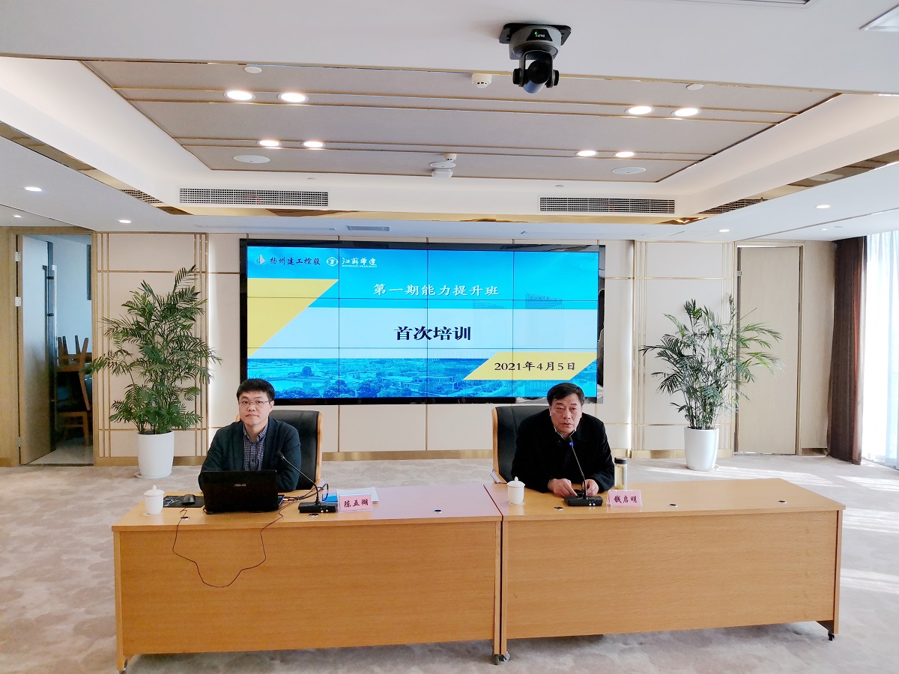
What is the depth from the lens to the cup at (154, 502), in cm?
324.5
